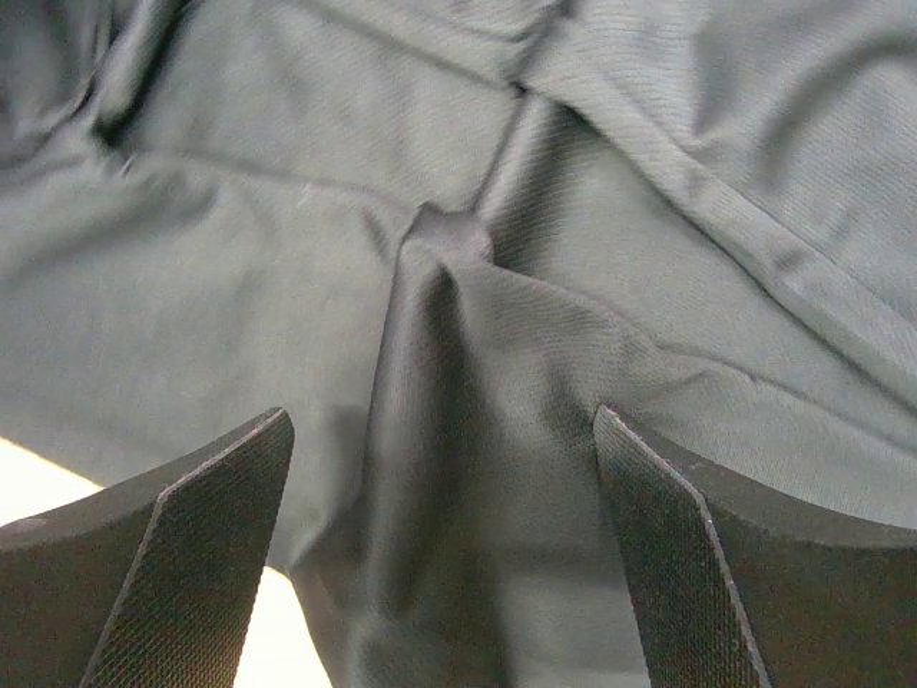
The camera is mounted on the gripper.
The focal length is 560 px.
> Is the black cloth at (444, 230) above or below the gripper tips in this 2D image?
above
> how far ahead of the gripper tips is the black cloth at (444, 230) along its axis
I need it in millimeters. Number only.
38
